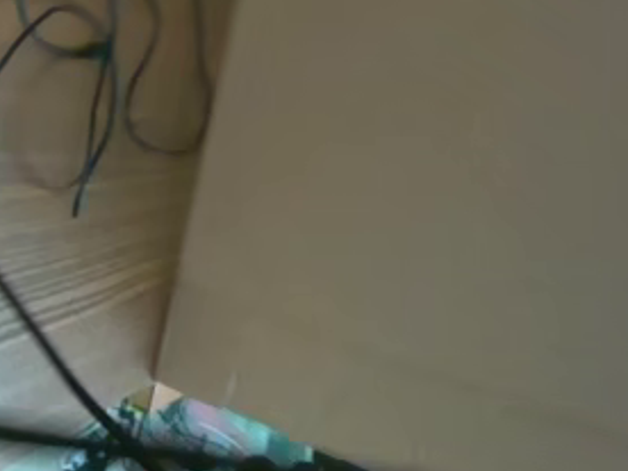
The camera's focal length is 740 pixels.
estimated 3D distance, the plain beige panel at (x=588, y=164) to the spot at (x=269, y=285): 14.4 inches.
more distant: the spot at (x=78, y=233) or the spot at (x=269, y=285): The spot at (x=269, y=285).
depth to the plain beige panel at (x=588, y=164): 28.4 inches.
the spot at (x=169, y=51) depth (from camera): 28.7 inches.
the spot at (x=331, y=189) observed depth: 32.1 inches.
